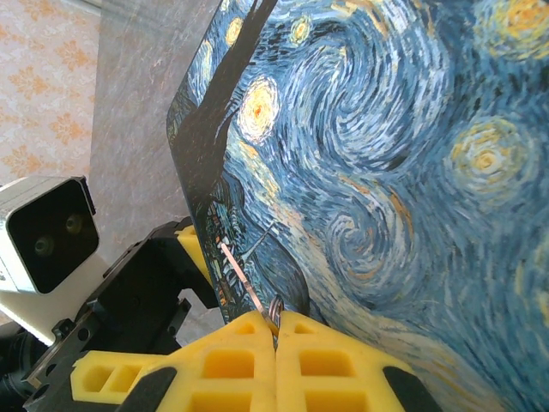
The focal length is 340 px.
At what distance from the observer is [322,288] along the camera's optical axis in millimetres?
92

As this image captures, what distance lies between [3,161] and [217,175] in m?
0.621

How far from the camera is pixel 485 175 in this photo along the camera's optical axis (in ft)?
0.206

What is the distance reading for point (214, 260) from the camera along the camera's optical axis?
0.136 meters

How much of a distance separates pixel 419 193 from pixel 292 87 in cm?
5.4

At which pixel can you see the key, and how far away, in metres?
[234, 263], 0.125 metres

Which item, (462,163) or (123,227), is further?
(123,227)

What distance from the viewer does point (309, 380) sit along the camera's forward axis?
0.198ft

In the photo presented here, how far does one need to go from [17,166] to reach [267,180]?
652 mm

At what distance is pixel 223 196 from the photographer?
13.3 centimetres

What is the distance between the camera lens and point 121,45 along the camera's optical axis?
1.657 ft

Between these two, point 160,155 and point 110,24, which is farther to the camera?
point 110,24

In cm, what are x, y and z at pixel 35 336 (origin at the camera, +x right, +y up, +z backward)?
(-11.9, -6.5, -16.4)

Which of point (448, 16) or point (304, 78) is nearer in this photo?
point (448, 16)

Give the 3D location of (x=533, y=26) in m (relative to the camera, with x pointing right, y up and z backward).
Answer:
(0.047, 0.032, -0.061)

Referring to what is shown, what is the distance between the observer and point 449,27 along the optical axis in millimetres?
70

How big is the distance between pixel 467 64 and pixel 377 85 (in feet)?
0.066

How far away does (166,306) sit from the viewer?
20.5cm
